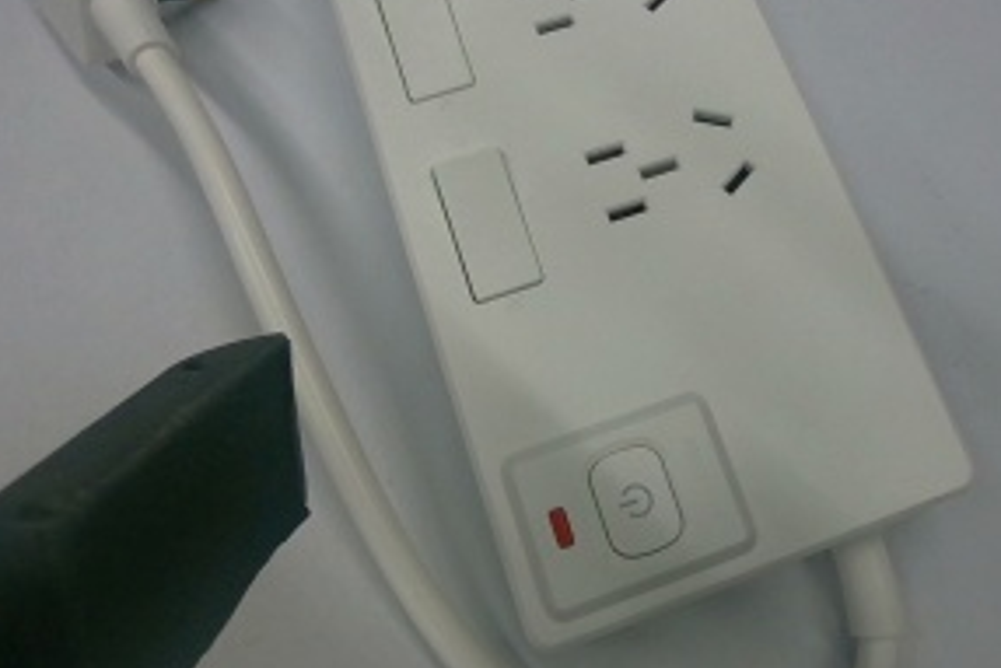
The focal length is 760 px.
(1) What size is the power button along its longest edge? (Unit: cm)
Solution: 1.9 centimetres.
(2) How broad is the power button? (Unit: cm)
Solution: 1.3 centimetres.
